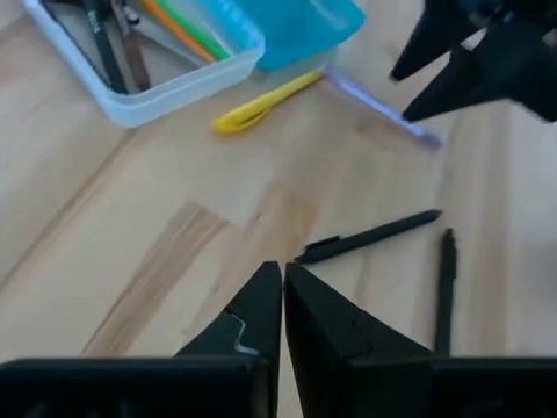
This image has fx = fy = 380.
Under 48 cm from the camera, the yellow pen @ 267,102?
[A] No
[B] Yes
B
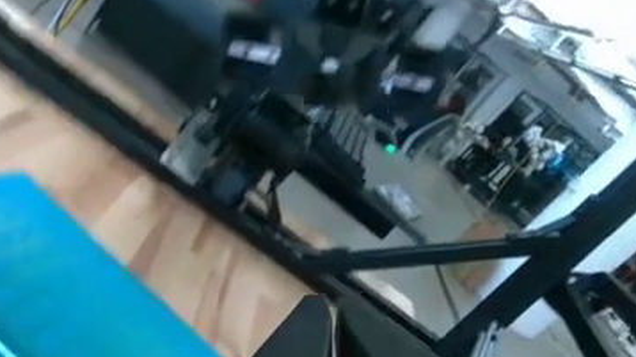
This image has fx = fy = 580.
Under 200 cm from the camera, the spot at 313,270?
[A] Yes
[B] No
A
